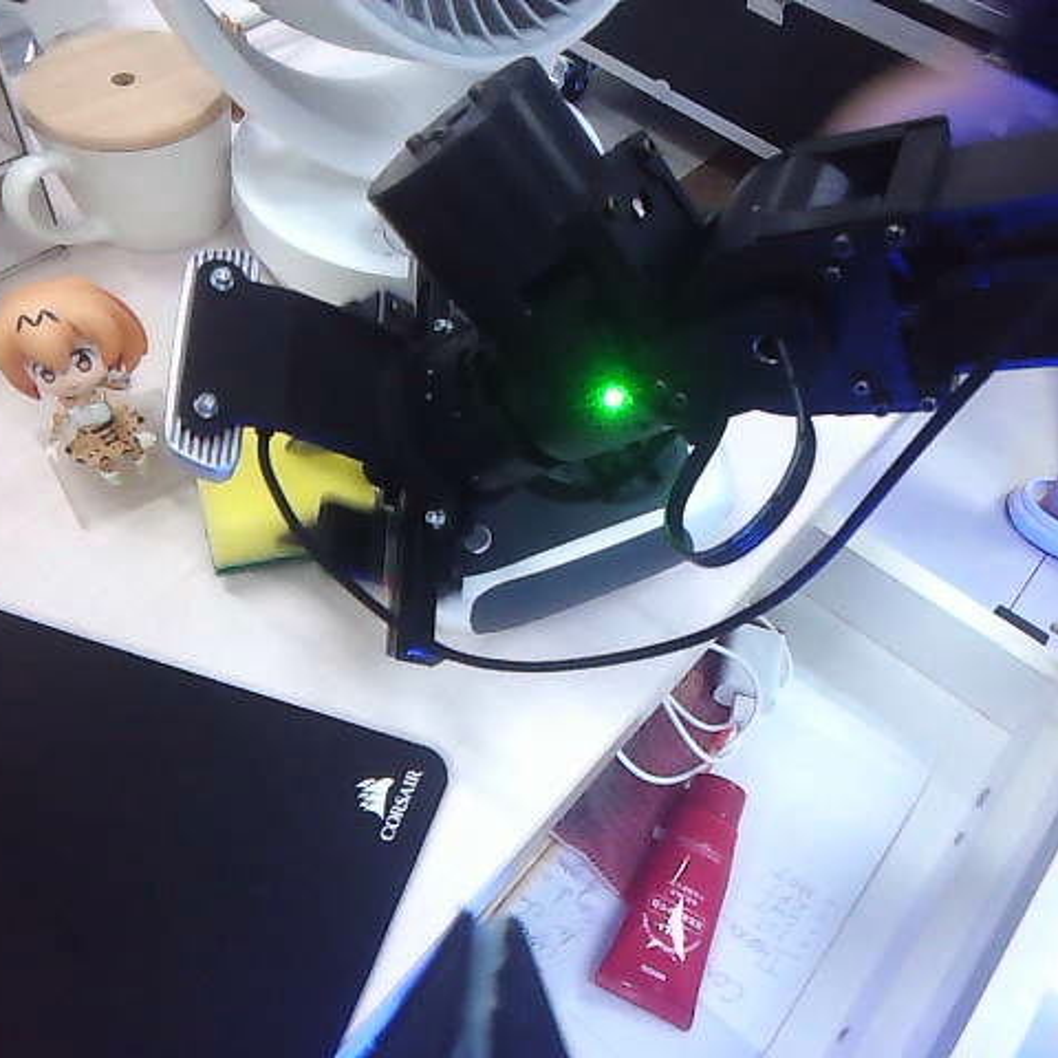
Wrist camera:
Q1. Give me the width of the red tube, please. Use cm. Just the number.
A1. 4.5

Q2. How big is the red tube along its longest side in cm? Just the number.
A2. 12.1

